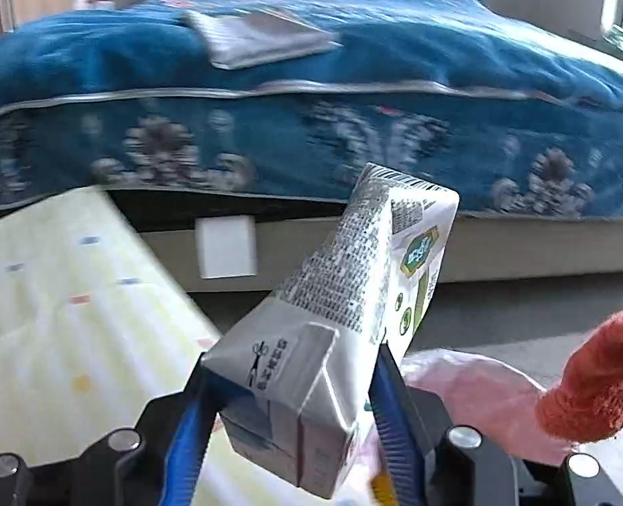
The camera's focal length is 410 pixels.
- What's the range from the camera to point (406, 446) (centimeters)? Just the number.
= 7.1
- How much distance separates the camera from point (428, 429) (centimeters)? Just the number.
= 7.3
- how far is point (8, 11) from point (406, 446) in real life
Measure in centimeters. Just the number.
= 169.6
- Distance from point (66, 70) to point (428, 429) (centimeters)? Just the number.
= 52.5
